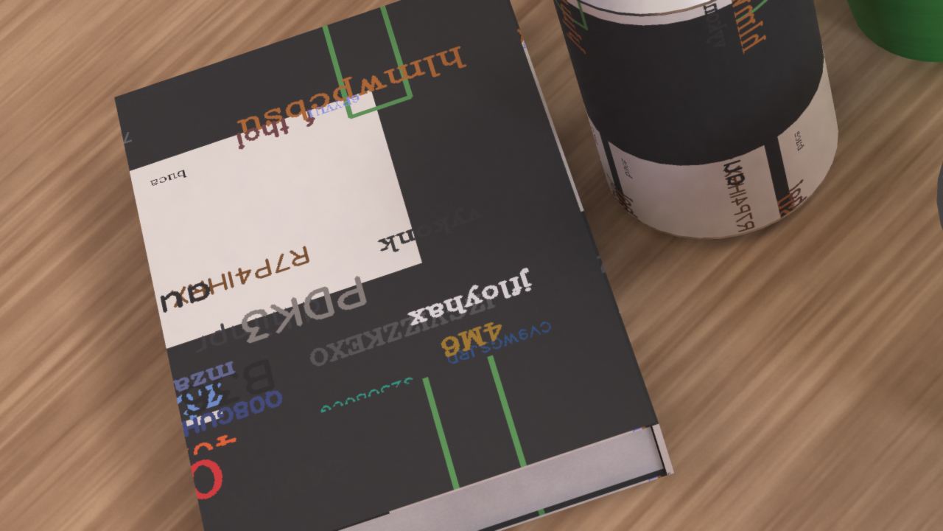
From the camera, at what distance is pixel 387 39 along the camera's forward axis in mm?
900

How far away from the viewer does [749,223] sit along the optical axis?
2.766ft

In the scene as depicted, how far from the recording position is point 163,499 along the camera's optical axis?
2.756 feet

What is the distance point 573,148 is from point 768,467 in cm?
14.2

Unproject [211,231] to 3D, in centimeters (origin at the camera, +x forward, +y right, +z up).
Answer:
(86.6, -8.1, 1.0)

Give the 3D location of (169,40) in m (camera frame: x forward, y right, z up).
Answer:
(0.961, -0.105, 0.078)

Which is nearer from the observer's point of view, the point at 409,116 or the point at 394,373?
the point at 394,373

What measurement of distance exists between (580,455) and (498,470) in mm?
24

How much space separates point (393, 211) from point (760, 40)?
133mm

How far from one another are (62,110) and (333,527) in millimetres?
232

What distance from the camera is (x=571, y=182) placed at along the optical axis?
2.777ft

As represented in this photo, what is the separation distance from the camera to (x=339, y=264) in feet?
2.78

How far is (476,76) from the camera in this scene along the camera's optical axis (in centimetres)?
88.1

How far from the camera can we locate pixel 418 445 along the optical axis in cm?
79.8

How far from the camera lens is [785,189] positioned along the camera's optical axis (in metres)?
0.84

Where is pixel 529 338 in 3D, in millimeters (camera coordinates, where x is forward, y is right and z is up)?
(812, 17, -21)

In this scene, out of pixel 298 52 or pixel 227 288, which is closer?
pixel 227 288

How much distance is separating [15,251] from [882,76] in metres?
0.29

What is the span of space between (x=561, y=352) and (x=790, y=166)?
92mm

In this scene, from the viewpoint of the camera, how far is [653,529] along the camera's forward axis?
2.603 feet
